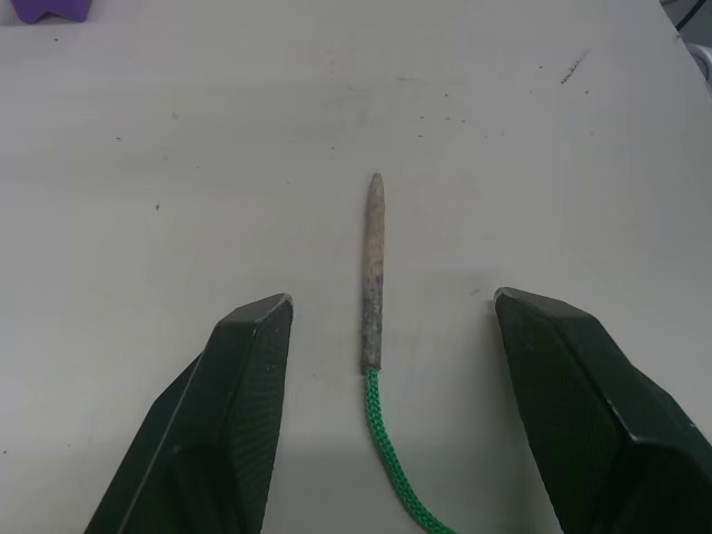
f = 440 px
**Question:** Give me the depth of the spot at (613, 344). In cm, please. Format: JSON
**Answer:** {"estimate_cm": 6.7}

**Question:** Depth-wise, the spot at (544, 442) or the spot at (303, 284): which comes first? Format: JSON
**Answer:** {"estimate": "spot at (544, 442)"}

**Question:** Depth estimate for the spot at (590, 368), please. In cm, please. Format: JSON
**Answer:** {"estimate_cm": 6.2}

**Question:** I'd like the distance from the camera to the spot at (375, 25). In cm, please. Format: JSON
**Answer:** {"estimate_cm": 15.1}

**Question:** How far is the spot at (594, 382) from me, looking through this camera, in cm? Format: JSON
**Answer:** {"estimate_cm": 6.1}

